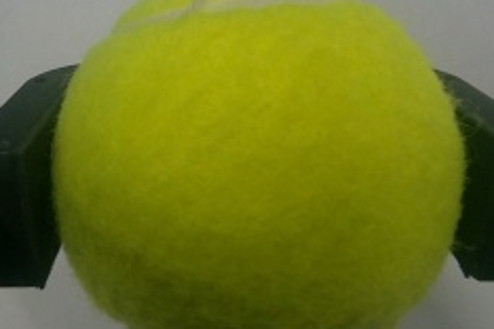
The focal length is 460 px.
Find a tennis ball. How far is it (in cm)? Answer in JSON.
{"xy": [258, 142], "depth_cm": 6.0}
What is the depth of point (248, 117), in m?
0.060
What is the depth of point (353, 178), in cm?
6.1
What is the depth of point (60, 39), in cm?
20.3
